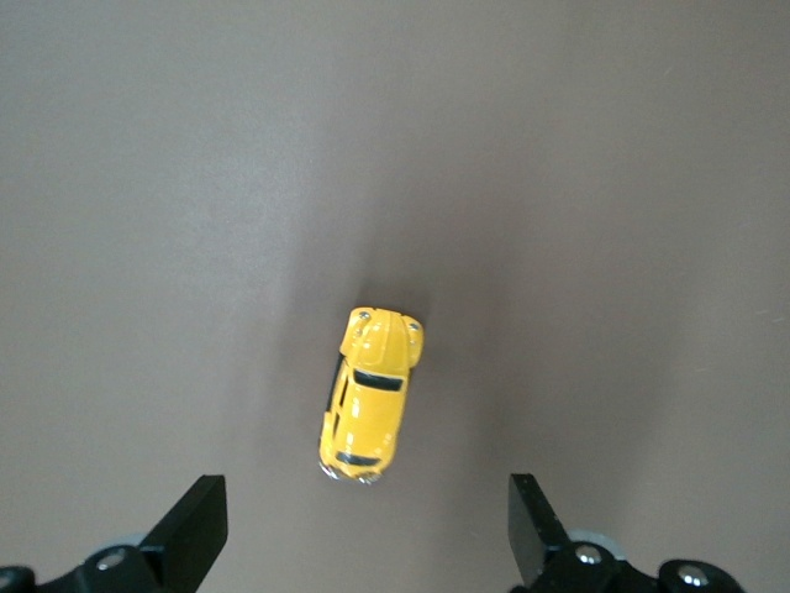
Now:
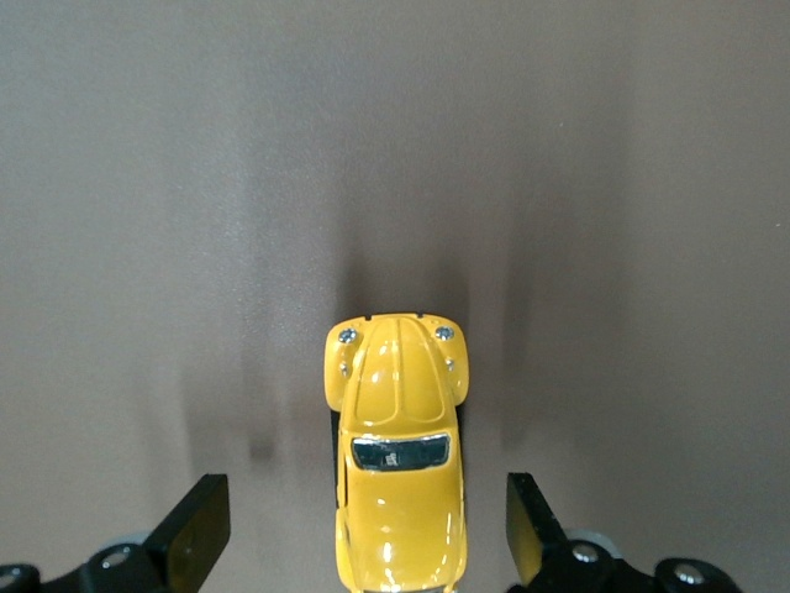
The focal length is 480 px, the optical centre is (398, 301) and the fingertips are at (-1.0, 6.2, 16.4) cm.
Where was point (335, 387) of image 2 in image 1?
[348, 340]
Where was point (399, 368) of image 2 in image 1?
[386, 339]
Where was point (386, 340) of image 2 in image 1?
[383, 323]
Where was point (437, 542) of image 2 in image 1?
[384, 432]
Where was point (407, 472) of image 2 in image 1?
[378, 390]
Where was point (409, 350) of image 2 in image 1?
[393, 331]
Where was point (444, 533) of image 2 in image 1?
[388, 427]
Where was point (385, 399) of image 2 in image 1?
[375, 354]
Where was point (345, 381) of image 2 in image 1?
[356, 338]
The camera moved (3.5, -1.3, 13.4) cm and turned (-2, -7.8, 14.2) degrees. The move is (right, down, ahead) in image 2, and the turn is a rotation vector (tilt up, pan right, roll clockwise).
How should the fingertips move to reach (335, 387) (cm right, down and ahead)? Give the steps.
Match in image 1: (348, 340)
Lens distortion: small
With the camera's turn undone = (348, 340) rotated by (2, 7.8, -14.2) degrees = (422, 326)
Parallax in x = 422 - 335 = 87 px
Pixels from centre = 422 - 398 = 24 px
Depth = (focal length * move right - pixels from centre * move ahead) / parallax = (480 * 3.5 - 24 * 13.4) / 87 = (1680 - 321.6) / 87 = 1358.4 / 87 = 15.6 cm
Right of the camera = (x - centre x) * depth / focal length = (335 - 398) * 15.6 / 480 = -2.0 cm
Down from the camera = (y - centre y) * depth / focal length = (387 - 301) * 15.6 / 480 = 2.8 cm
Offset = (right, down, depth) - fingertips = (-2.0, 2.8, 15.6) - (-1.0, 6.2, 16.4) = (-1.0, -3.4, -0.8) cm
Is that point where the fingertips would close? no
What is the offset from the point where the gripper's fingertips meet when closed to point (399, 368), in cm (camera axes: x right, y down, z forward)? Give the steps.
Match in image 1: (386, 339)
Lens distortion: small
With the camera's turn undone = (386, 339) rotated by (2, 7.8, -14.2) degrees = (459, 316)
Parallax in x = 459 - 399 = 60 px
Pixels from centre = 459 - 398 = 61 px
Depth = (focal length * move right - pixels from centre * move ahead) / parallax = (480 * 3.5 - 61 * 13.4) / 60 = (1680 - 817.4) / 60 = 862.6 / 60 = 14.4 cm
Right of the camera = (x - centre x) * depth / focal length = (399 - 398) * 14.4 / 480 = 0.0 cm
Down from the camera = (y - centre y) * depth / focal length = (368 - 301) * 14.4 / 480 = 2.0 cm
Offset = (right, down, depth) - fingertips = (0.0, 2.0, 14.4) - (-1.0, 6.2, 16.4) = (1.0, -4.2, -2.0) cm
Is that point where the fingertips would close? no
